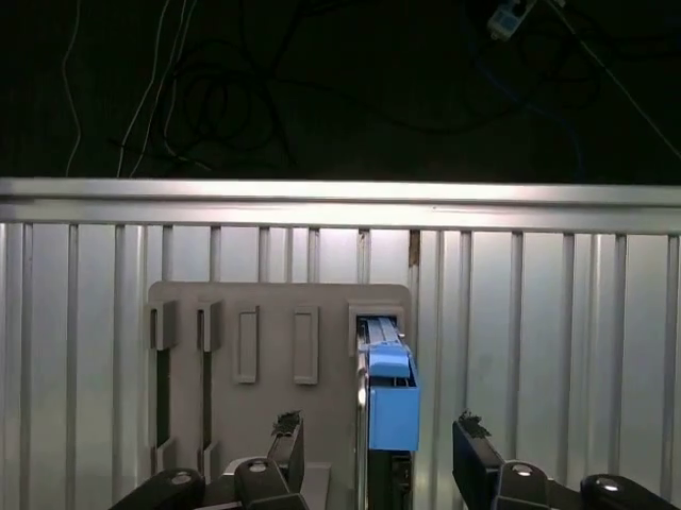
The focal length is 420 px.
Question: Please determine how far apart the grey holder plate at column 267, row 320 and the spot at pixel column 658, row 277 are.
Answer: About 12.0 inches.

Question: Say which is nearer to the lens: the disk at column 388, row 398 or the grey holder plate at column 267, row 320.
Answer: The disk.

Question: At what distance from the camera does the spot at pixel column 247, row 155 appear?
Answer: About 46.8 inches.

Question: Along the viewing direction, how far away is the spot at pixel column 387, row 173?
Answer: About 45.7 inches.

Question: How much distance separates the camera from the spot at pixel column 44, row 39?
Answer: About 48.9 inches.

Question: Which of the spot at pixel column 94, row 423 or the spot at pixel column 121, row 143 is the shorter distance from the camera?
Answer: The spot at pixel column 94, row 423.

Question: Depth of the spot at pixel column 204, row 438 from the viewer?
Answer: About 12.9 inches.

Question: distance camera the spot at pixel column 658, row 277
Answer: About 12.8 inches.

